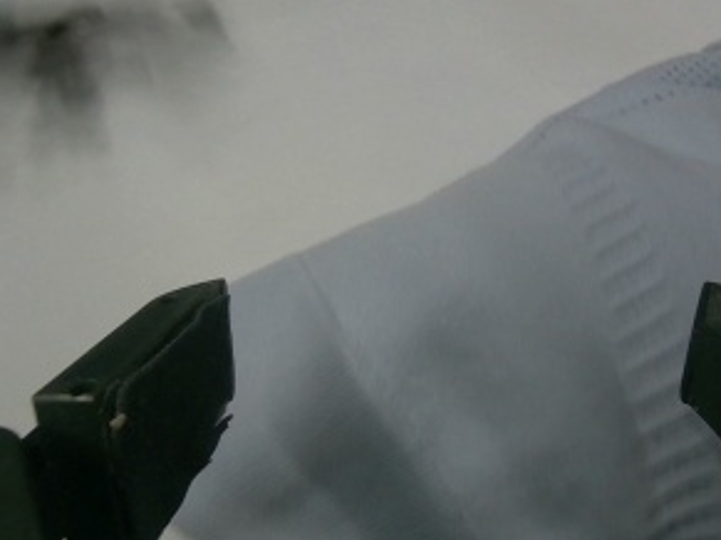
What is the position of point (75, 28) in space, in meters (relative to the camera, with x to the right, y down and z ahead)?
(-0.199, -0.170, 0.397)

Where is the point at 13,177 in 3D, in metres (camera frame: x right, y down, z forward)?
(-0.181, -0.049, 0.296)

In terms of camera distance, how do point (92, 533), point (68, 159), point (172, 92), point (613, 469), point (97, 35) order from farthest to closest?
1. point (97, 35)
2. point (172, 92)
3. point (68, 159)
4. point (613, 469)
5. point (92, 533)

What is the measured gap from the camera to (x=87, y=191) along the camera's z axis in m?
0.277

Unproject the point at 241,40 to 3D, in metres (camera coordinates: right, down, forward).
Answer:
(-0.073, -0.144, 0.346)

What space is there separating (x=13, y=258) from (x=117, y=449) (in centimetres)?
23.2

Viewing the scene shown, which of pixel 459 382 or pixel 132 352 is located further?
pixel 459 382

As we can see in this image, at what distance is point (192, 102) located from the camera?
31.0cm

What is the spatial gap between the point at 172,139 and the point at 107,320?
0.371ft

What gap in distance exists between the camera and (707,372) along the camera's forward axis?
0.081m

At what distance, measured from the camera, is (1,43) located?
40.0cm

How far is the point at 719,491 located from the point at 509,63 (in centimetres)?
23.2

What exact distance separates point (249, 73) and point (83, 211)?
121 millimetres

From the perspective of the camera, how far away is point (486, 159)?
23.9 cm

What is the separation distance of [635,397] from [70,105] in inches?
13.41

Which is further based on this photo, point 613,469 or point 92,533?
point 613,469

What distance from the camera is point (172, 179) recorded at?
27.1 cm

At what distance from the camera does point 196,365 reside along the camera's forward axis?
0.271 feet

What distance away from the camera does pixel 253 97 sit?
303mm

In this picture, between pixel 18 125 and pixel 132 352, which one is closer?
pixel 132 352

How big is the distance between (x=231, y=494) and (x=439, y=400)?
62 mm

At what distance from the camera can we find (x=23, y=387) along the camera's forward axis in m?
0.209

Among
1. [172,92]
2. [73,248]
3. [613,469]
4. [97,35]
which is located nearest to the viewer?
[613,469]
